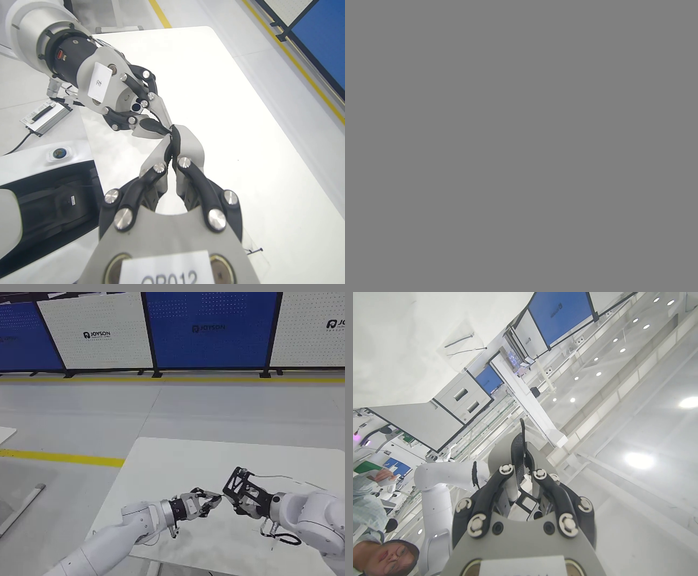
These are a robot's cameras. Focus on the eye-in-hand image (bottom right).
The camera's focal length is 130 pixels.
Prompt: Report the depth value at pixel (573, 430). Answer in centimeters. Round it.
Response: 364 cm.

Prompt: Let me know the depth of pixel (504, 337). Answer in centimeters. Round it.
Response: 280 cm.

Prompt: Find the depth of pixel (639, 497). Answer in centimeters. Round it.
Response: 229 cm.

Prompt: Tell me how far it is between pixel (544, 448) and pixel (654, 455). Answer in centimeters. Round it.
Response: 253 cm.

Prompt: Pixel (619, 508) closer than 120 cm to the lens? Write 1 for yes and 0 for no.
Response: 0

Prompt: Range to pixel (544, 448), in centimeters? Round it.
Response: 399 cm.

